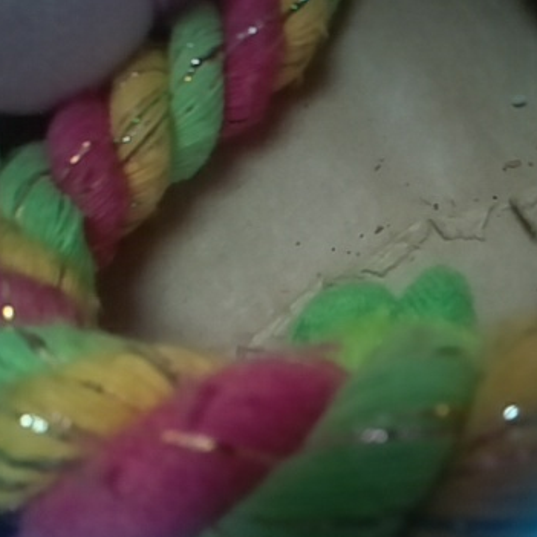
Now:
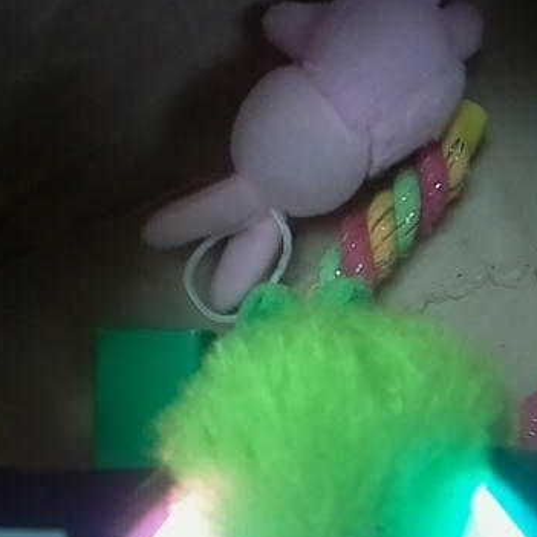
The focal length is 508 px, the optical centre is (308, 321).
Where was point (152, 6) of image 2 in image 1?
out of view
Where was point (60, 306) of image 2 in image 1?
out of view
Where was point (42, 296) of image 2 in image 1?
out of view
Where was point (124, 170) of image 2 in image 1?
out of view
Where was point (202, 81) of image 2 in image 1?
out of view
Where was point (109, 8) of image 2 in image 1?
out of view
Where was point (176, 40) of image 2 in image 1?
out of view
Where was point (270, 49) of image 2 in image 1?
out of view
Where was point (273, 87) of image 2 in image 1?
out of view
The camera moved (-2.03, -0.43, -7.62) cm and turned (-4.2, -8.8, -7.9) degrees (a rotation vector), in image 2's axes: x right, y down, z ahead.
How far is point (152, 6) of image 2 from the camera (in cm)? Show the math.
Same point in image 1: out of view, so can't triangulate
Estimated depth ≈ 11.6 cm
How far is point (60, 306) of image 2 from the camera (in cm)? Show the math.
Same point in image 1: out of view, so can't triangulate
Estimated depth ≈ 16.3 cm
